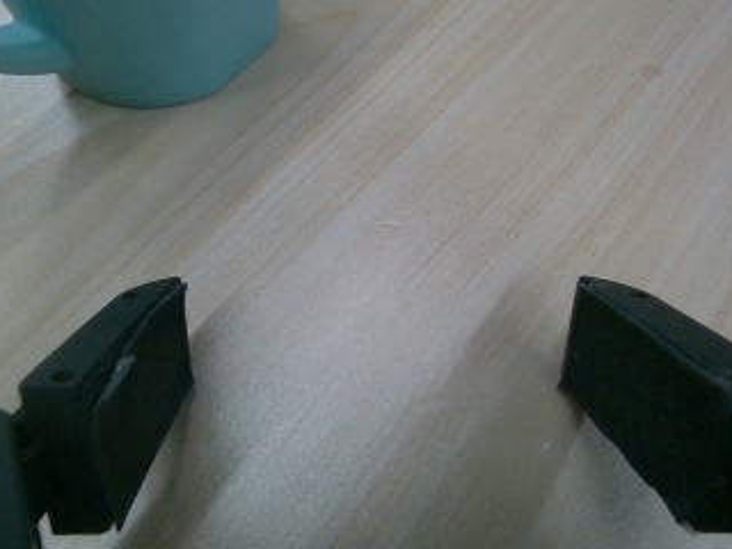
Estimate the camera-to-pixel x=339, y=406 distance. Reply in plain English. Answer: About 10.2 cm.
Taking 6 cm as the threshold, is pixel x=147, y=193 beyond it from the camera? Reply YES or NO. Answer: YES
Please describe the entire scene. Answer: Two dark gripper fingers extend into view from the left and right sides above a pale surface with visible wood grain. A teal mug with a handle is partly visible at the upper left, cut off by the edge of the image. The space between the fingers is empty, and soft shadows fall across the surface.
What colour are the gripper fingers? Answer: The gripper fingers are black.
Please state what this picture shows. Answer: The picture shows a wooden surface seen from between two gripper fingers, with part of a mug visible near the upper left corner.
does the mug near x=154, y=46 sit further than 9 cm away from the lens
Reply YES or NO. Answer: YES
